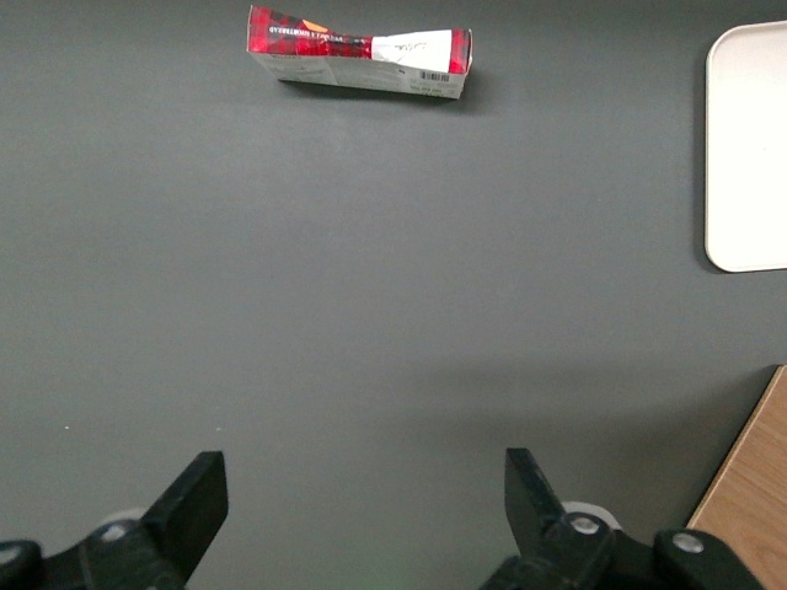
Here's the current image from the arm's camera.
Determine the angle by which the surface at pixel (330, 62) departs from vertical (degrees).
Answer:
0 degrees
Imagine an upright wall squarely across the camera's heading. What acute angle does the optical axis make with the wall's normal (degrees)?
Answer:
82 degrees
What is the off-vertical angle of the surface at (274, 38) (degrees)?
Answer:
61 degrees
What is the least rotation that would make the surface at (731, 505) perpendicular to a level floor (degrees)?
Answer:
34 degrees
